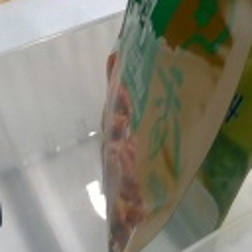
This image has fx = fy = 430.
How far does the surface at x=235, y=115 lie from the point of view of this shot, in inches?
7.2
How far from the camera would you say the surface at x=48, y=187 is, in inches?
12.0
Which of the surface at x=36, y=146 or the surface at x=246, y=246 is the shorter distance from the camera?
surface at x=246, y=246
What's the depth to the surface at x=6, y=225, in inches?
11.4
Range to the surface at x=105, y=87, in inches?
12.1
